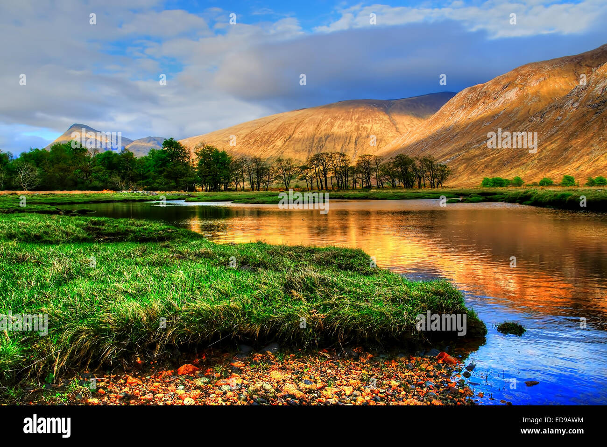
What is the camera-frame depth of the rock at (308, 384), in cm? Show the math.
Opposite edges: (298, 384), (316, 385)
True size across the line of sight ≈ 30.6 cm
Size in pixels = √((316 − 298)² + (385 − 384)²) = 18 px
Focal length ≈ 370 px
Distance = focal length × true size ÷ size in pixels = 370 × 30.6 ÷ 18 = 629.0 cm
